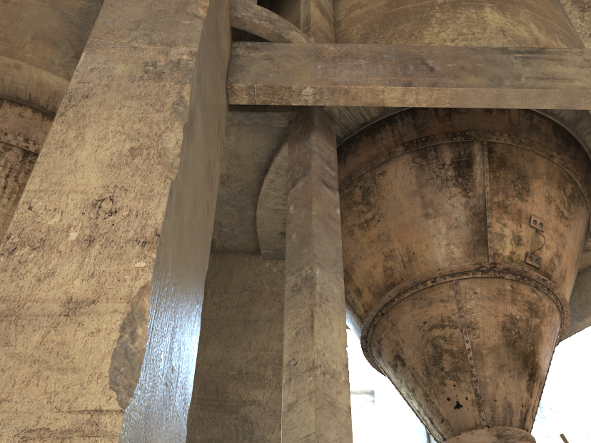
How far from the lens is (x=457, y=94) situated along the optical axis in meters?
5.09

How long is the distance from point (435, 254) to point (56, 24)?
412 centimetres

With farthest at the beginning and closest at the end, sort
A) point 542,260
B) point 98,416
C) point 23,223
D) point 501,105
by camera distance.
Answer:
point 542,260
point 501,105
point 23,223
point 98,416

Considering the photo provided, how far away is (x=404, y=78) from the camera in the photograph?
515 centimetres

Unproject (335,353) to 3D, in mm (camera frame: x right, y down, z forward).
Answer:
(257, 856, 4004)

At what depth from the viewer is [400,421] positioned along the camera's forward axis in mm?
44059

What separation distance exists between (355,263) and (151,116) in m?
3.16

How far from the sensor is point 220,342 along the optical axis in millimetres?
6481

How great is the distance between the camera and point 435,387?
514 cm

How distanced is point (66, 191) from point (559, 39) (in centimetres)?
516

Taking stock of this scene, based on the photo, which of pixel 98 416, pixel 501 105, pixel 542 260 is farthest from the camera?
pixel 542 260

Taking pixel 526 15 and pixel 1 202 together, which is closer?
pixel 1 202

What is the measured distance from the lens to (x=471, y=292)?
5.24 metres

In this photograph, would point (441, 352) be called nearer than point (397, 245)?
Yes

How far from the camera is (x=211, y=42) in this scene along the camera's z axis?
4.27m

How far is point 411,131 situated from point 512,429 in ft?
9.12

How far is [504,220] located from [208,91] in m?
2.86

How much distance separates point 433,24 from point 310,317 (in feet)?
10.9

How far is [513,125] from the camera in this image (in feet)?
19.1

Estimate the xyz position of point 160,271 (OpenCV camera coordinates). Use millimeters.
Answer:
(-556, 207, 2601)

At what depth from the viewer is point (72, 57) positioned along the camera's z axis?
606 cm

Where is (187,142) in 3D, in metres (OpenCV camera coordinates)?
(-0.55, -0.40, 3.30)

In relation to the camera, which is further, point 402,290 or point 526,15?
point 526,15
